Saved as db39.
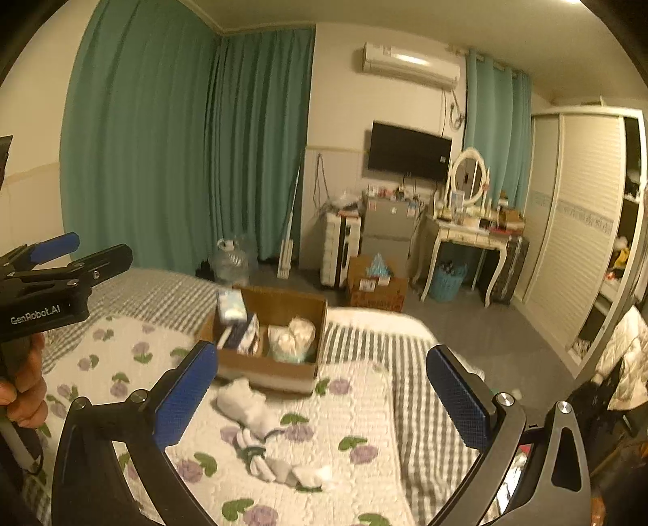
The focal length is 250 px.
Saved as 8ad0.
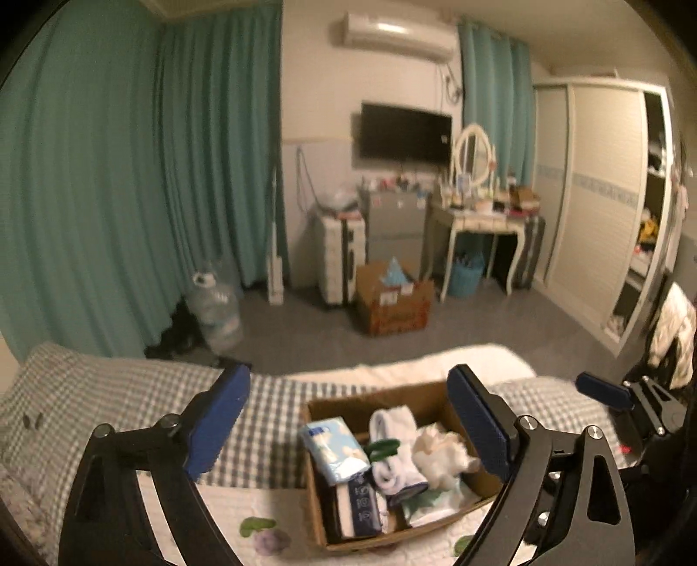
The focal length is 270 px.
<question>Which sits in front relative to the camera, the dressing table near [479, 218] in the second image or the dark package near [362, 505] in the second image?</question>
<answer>dark package</answer>
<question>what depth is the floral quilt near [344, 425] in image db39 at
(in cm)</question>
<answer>38</answer>
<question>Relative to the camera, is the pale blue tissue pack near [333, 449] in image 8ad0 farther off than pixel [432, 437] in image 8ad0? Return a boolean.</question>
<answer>False</answer>
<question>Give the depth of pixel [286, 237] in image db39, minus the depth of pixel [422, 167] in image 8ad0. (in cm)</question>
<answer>38</answer>
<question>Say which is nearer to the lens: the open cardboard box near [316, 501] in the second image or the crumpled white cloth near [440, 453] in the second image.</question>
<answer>open cardboard box</answer>
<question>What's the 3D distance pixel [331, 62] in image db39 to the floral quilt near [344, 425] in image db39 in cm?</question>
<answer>250</answer>
